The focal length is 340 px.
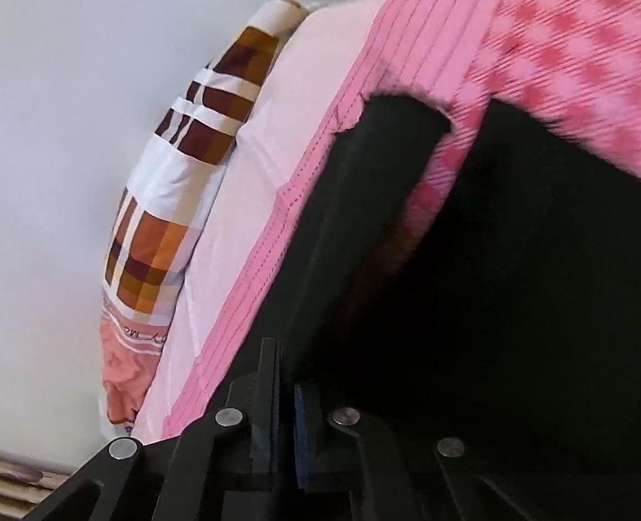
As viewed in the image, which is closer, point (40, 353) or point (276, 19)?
point (276, 19)

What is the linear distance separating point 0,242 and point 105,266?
262 millimetres

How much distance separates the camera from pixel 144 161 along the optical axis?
505 mm

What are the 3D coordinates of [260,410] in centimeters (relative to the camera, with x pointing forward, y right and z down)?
(8.2, -1.5, 3.9)

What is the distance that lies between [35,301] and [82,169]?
34.1 centimetres

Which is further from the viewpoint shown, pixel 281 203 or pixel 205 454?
pixel 281 203

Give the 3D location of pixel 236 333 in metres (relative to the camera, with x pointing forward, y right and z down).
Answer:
(0.384, -0.097, 0.085)

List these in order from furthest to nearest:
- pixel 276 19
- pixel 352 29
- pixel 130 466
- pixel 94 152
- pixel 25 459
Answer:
pixel 25 459, pixel 94 152, pixel 276 19, pixel 352 29, pixel 130 466

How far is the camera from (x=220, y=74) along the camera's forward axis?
430 millimetres

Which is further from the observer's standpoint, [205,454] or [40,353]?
[40,353]

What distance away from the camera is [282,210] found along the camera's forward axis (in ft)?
1.21

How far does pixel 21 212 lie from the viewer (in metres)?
0.46

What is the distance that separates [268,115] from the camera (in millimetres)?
446

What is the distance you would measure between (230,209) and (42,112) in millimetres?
385

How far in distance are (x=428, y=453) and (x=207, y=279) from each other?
0.45 m

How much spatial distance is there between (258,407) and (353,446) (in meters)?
0.03

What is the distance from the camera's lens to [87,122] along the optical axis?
17.63 inches

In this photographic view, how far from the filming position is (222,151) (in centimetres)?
46.7

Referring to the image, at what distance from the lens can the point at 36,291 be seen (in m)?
0.56

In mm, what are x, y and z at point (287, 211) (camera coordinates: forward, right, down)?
(358, -34, -52)

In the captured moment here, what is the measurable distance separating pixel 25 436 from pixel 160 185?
1.13m

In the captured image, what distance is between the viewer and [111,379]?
606 mm

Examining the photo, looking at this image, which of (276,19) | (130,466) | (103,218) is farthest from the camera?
(103,218)
